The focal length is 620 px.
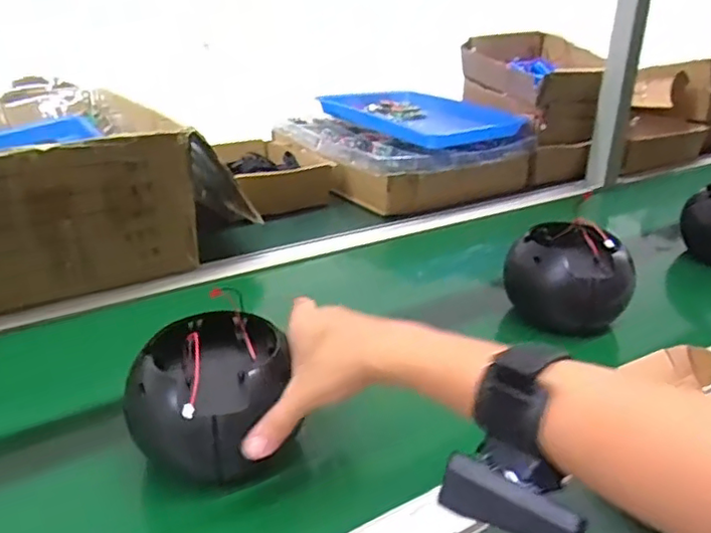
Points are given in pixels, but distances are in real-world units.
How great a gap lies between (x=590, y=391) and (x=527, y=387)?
0.030 m

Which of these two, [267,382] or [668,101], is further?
[668,101]

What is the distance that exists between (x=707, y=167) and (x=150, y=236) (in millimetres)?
1198

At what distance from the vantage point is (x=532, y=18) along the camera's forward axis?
1.292 meters

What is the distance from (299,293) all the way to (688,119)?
93.7 centimetres

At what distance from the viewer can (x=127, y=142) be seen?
668 millimetres

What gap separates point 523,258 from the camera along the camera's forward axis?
65.1 cm

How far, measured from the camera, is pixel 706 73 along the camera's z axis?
1.241 meters

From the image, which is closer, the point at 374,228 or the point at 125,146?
the point at 125,146

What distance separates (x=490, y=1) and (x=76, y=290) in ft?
3.636

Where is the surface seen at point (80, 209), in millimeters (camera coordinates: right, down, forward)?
(-289, -60, 654)

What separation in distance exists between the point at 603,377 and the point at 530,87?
0.837 meters

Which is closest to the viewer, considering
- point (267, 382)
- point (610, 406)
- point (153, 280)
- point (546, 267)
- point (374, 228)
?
point (610, 406)

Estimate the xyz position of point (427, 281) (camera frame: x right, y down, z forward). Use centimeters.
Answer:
(12.0, 2.4, 102.6)

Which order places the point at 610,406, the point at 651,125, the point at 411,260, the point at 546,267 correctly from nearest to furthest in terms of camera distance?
the point at 610,406
the point at 546,267
the point at 411,260
the point at 651,125

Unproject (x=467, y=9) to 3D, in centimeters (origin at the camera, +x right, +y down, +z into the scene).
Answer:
(26.1, -60.0, 144.3)

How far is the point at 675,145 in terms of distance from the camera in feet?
4.468

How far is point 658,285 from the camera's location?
903mm

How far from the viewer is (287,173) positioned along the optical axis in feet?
3.207

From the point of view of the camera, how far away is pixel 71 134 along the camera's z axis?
0.933 metres

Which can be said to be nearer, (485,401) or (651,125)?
(485,401)

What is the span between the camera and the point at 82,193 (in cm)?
65.0
